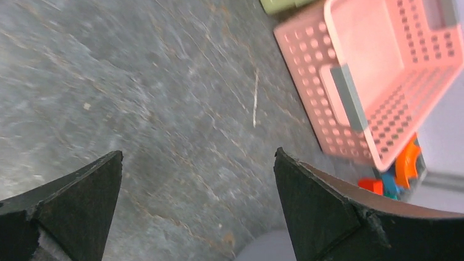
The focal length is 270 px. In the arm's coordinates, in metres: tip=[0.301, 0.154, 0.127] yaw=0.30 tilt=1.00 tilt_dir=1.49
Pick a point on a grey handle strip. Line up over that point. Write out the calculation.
Grey handle strip: at (341, 73)
Spot straight below the gripper: (136, 144)
Offset right in the picture ~ 0.186 m
Offset up in the picture ~ 0.070 m
Picture right, in the arm's axes = (cos(yaw), sin(yaw)) = (cos(0.30), sin(0.30)) = (0.955, 0.296)
Picture up, in the arm's axes = (-sin(yaw), cos(yaw)) = (-0.296, 0.955)
Move = offset right * picture right + offset up * picture up = 0.186 * (0.955, 0.296) + 0.070 * (-0.296, 0.955) = (0.157, 0.122) m
New position = tip + move = (0.301, 0.154) + (0.157, 0.122) = (0.458, 0.276) m
Length of the move = sqrt(0.157**2 + 0.122**2) = 0.199 m
Already lined up (within 0.02 m)? 0.199 >= 0.02, so no
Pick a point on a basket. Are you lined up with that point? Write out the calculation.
Basket: at (375, 65)
Spot straight below the gripper: (136, 144)
Offset right in the picture ~ 0.397 m
Offset up in the picture ~ 0.118 m
Picture right, in the arm's axes = (cos(yaw), sin(yaw)) = (cos(0.30), sin(0.30)) = (0.955, 0.296)
Picture up, in the arm's axes = (-sin(yaw), cos(yaw)) = (-0.296, 0.955)
Move = offset right * picture right + offset up * picture up = 0.397 * (0.955, 0.296) + 0.118 * (-0.296, 0.955) = (0.344, 0.230) m
New position = tip + move = (0.301, 0.154) + (0.344, 0.230) = (0.645, 0.384) m
Length of the move = sqrt(0.344**2 + 0.230**2) = 0.414 m
Lined up (within 0.02 m)? 0.414 >= 0.02, so no
